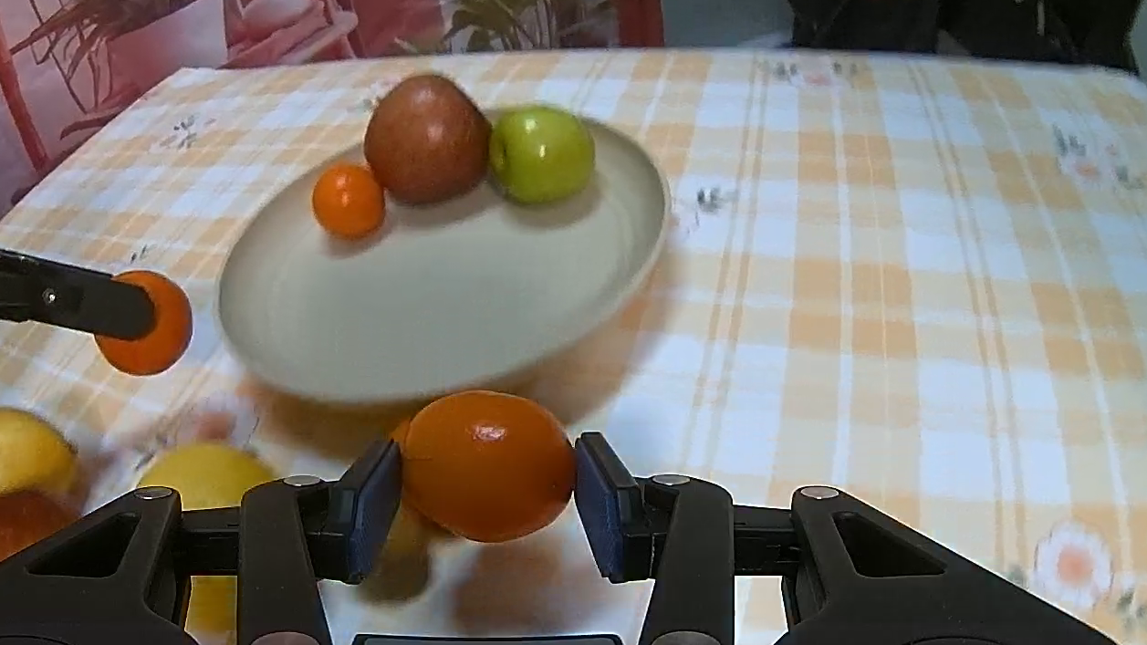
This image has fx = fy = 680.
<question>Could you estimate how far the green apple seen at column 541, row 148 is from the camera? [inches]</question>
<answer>Roughly 11.3 in.</answer>
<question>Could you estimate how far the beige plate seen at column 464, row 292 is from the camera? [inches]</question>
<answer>Roughly 11.1 in.</answer>
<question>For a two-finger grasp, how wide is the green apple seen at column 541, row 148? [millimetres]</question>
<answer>It's about 46 mm across.</answer>
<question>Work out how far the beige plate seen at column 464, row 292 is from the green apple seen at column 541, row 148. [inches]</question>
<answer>Close to 2.7 in.</answer>
